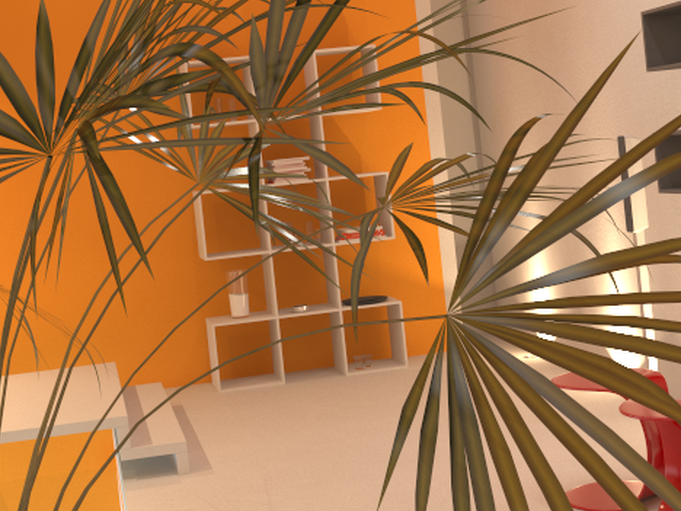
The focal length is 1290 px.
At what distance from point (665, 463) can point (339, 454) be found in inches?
71.2

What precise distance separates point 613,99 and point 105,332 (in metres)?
3.44

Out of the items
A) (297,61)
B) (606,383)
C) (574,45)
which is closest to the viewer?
(606,383)

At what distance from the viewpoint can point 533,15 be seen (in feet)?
24.7

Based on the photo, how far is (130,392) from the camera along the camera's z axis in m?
7.25

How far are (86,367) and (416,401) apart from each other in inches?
216

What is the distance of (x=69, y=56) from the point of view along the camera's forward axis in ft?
25.9

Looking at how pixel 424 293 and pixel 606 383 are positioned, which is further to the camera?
pixel 424 293

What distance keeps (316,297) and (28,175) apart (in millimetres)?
1975

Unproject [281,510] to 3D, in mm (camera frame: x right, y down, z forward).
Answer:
(-235, 999, 5153)

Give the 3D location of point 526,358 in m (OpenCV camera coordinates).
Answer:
(1.12, 0.62, 7.97)

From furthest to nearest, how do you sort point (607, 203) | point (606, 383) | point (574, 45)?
point (574, 45) → point (607, 203) → point (606, 383)

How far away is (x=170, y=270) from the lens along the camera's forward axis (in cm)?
809

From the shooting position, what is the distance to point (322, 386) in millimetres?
7695

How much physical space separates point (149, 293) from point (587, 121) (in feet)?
9.57

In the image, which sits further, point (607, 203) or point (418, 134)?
point (418, 134)

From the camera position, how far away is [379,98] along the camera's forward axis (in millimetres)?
7895

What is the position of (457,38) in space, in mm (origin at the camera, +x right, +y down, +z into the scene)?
(809, -1501, 8900)

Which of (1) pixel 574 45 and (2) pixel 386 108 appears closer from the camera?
(1) pixel 574 45

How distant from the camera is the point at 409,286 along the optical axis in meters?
8.42

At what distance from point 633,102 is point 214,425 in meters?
2.72

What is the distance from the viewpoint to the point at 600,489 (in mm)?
4998

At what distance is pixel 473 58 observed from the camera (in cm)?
871
